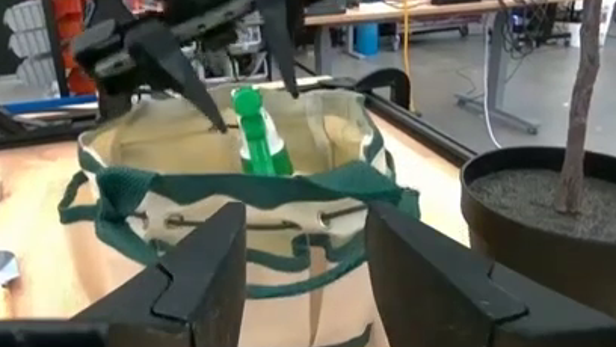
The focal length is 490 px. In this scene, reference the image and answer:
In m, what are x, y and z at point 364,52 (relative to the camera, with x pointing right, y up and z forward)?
(0.491, 1.084, 4.359)

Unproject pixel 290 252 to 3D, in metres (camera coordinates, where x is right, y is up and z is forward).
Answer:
(-0.008, -0.035, 0.222)

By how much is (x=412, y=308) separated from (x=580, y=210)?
25.9cm

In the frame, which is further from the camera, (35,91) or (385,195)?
(35,91)

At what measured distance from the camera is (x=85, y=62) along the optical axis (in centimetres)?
29.4

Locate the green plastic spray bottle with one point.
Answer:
(261,135)

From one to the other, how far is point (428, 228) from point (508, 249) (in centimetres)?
20.4

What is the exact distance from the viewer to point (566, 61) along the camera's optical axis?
13.340 ft

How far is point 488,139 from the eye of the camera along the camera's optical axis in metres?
2.68

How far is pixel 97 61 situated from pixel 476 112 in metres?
3.01

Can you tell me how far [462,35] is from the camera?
5152 millimetres

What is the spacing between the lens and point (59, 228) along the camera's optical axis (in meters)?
0.44

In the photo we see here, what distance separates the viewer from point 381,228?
97mm

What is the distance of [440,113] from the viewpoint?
10.023 feet

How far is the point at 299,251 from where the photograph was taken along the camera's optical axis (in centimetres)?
22.2

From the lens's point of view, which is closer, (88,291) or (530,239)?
(530,239)

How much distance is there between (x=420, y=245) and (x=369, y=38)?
4434mm

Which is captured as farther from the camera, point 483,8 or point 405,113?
point 483,8
